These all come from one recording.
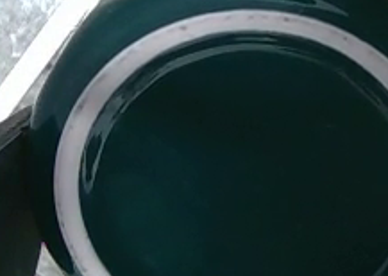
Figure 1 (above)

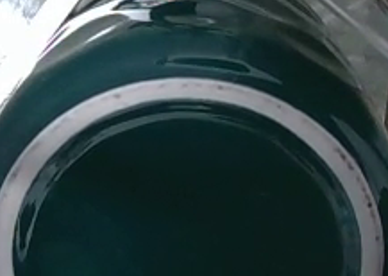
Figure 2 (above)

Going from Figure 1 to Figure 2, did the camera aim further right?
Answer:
yes
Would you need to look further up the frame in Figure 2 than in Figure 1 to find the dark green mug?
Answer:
no
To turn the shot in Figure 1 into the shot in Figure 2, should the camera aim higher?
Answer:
yes
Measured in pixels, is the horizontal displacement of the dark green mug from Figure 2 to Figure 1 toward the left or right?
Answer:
right
